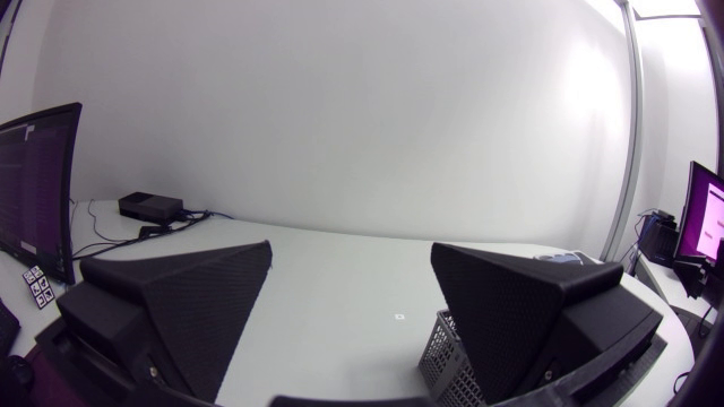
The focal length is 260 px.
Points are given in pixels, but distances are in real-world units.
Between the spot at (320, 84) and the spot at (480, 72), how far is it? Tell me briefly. 50.5 cm
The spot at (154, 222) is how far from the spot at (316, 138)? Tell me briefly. Roughly 58.8 cm.
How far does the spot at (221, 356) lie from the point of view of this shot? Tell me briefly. Roughly 6.0 cm.
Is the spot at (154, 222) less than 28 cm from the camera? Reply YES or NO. NO.
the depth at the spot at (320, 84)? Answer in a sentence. It's about 69.5 cm away.
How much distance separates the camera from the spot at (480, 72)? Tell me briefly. 69.1 cm from the camera.
